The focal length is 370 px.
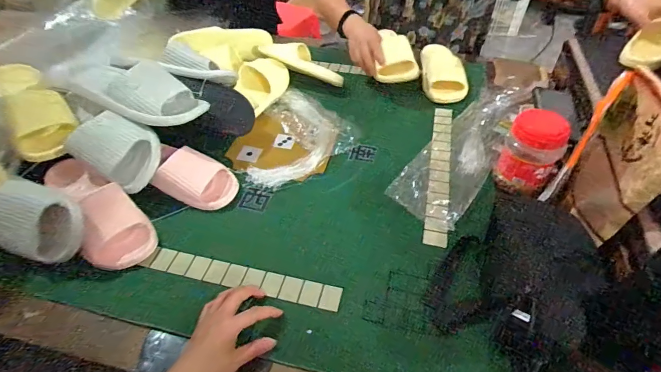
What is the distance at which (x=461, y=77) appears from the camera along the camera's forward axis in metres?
0.909

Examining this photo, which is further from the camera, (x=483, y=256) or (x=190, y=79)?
(x=190, y=79)

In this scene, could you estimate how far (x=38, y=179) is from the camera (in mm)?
630

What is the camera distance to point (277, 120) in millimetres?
822

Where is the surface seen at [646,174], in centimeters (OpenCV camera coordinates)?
(41.2, -1.5, 48.6)

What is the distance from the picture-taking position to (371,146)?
0.774 meters

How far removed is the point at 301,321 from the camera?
521mm

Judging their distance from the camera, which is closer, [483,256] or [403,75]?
[483,256]

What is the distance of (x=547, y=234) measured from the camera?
0.600 metres

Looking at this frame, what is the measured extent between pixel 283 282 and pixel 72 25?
0.955m

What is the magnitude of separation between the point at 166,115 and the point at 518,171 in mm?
624

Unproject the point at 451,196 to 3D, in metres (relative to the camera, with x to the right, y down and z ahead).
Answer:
(0.219, 0.019, 0.674)

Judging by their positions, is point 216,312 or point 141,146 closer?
point 216,312

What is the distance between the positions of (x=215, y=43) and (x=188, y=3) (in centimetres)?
28.7

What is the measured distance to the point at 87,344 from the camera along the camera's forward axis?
1.621 feet

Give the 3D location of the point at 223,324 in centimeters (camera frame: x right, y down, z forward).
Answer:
(-13.4, 17.5, 47.0)

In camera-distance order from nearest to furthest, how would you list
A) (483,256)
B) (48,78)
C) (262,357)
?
1. (262,357)
2. (483,256)
3. (48,78)

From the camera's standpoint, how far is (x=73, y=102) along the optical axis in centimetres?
68.2

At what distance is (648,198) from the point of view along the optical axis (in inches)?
19.18

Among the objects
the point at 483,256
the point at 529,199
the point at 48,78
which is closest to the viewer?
the point at 483,256

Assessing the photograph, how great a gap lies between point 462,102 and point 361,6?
0.417 metres

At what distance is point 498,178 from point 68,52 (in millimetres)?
1143

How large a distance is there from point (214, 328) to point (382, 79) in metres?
0.640
